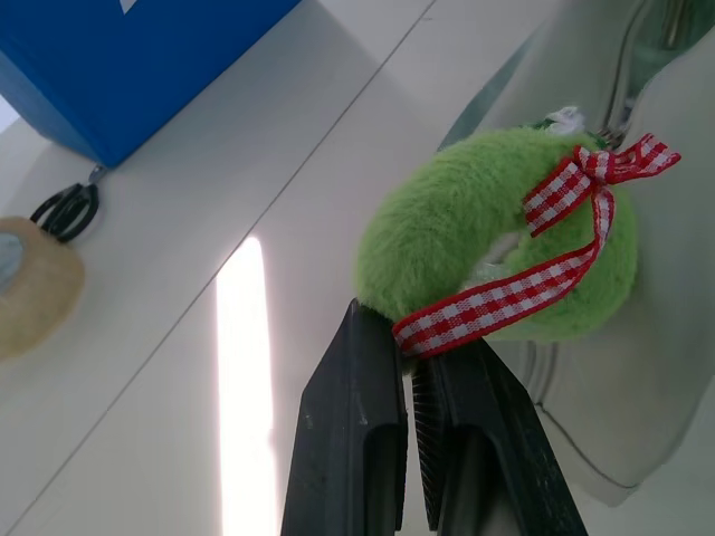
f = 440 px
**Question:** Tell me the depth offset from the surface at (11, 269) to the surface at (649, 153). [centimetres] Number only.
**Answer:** -22.8

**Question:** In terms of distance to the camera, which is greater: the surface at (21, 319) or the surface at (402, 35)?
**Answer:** surface at (402, 35)

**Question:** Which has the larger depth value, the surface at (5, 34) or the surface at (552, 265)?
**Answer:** surface at (5, 34)

